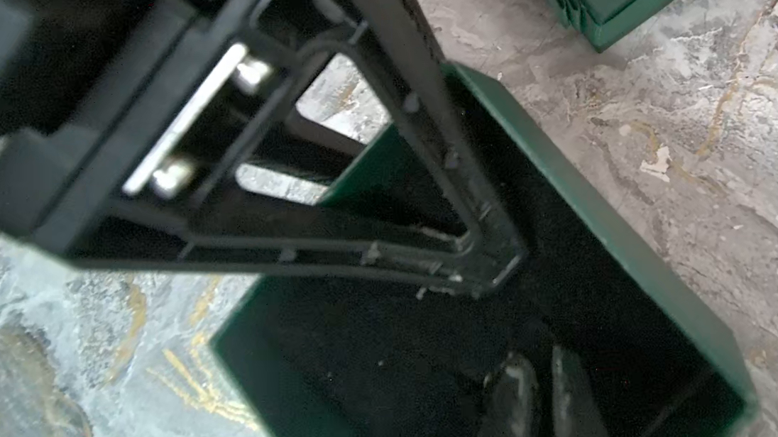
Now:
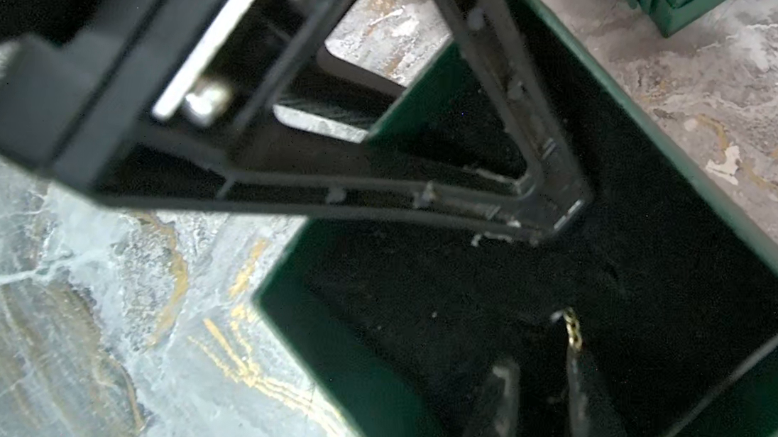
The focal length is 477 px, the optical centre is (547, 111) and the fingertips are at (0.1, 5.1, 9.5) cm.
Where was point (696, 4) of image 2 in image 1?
[618, 21]
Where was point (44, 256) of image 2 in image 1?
out of view
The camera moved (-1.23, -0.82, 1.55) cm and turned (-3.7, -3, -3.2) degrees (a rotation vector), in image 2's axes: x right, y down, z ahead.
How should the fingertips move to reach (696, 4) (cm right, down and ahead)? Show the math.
Same point in image 1: (618, 21)
Lens distortion: small
Without the rotation = (618, 21) rotated by (3.7, 3, 3.2) degrees = (651, -7)
Shift in x = 651 - 696 = -45 px
Pixels from centre = 651 - 547 = 104 px
Depth = (focal length × move right - pixels from centre × move ahead) / shift = (477 × (-1.23) - 104 × 1.55) / (-45) = (-586.71 - 161.2) / (-45) = -747.91 / (-45) = 16.6 cm
Right of the camera ≈ 5.2 cm
Down from the camera ≈ -3.5 cm
Offset = (right, down, depth) - fingertips = (5.2, -3.5, 16.6) - (0.1, 5.1, 9.5) = (5.1, -8.6, 7.1) cm
Between the fingers? no
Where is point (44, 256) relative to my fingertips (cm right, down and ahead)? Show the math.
Same point in image 1: out of view, so can't triangulate
Depth ≈ 19.6 cm
Right of the camera ≈ -20.7 cm
Down from the camera ≈ 5.6 cm
Offset = (right, down, depth) - fingertips = (-20.7, 5.6, 19.6) - (0.1, 5.1, 9.5) = (-20.8, 0.5, 10.1) cm
Between the fingers? no
